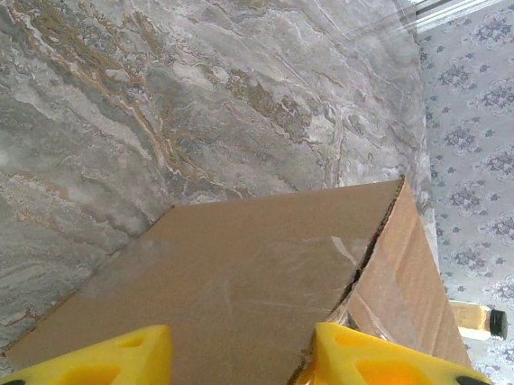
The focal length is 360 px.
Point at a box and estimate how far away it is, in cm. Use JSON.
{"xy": [242, 274], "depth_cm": 13.2}
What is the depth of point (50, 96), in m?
0.202
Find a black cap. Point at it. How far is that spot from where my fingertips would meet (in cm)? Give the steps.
Where the fingertips would meet: at (234, 342), depth: about 9.3 cm
Black cap: at (499, 321), depth: about 50.0 cm
Forward = object depth - fingertip depth = 50.0 - 9.3 = 40.7 cm
Right of the fingertips: about 38.4 cm
Down from the fingertips: about 12.5 cm
Distance = sqrt(forward^2 + right^2 + down^2) = sqrt(40.7^2 + 38.4^2 + 12.5^2) = 57.3 cm
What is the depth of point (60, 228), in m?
0.203
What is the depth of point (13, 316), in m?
0.185
